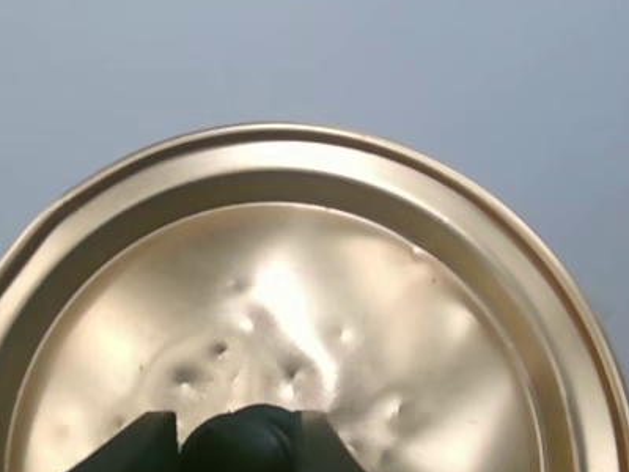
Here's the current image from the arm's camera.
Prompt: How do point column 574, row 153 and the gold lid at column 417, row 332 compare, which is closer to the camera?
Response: gold lid at column 417, row 332

